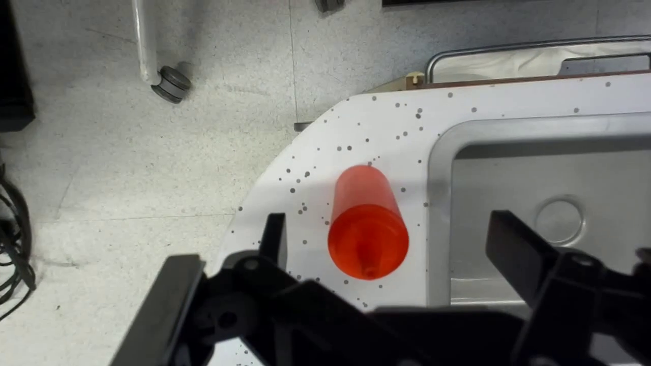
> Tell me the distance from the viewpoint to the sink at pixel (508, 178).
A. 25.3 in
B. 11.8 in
B
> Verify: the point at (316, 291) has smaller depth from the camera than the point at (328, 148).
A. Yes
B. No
A
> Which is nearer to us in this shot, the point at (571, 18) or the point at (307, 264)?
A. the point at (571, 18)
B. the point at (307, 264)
B
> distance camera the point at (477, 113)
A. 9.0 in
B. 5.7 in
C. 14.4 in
A
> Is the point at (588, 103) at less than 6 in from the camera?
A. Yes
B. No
B
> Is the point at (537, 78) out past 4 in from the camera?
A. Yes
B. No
A
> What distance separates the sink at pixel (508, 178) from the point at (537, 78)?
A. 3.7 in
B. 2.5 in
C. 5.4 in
A
